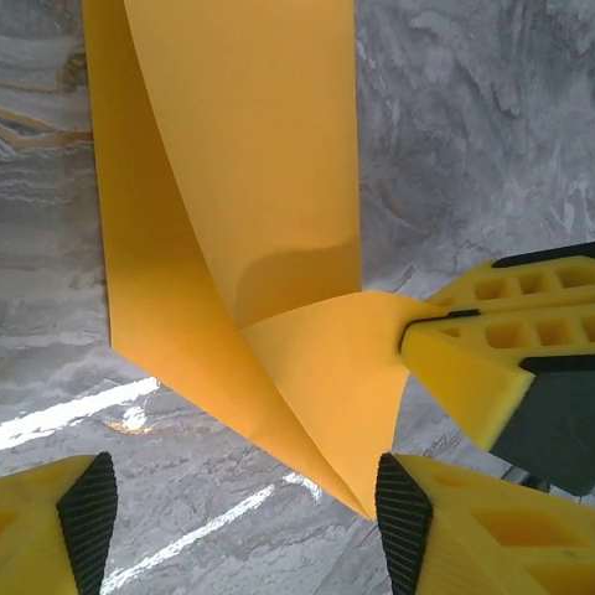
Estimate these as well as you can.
Query: Estimate the left/right move needed to align the gripper with the paper at 233,186.
Result: 0.004 m left
Query: Based on the wrist camera, what up or down move of the end effector aligns it with the paper at 233,186?
A) 0.040 m down
B) 0.040 m up
Result: B) 0.040 m up
Query: How far does the arm still need to advance before the fingertips are even with the paper at 233,186?
A) 0.072 m
B) 0.021 m
C) 0.136 m
D) 0.039 m
Result: A) 0.072 m
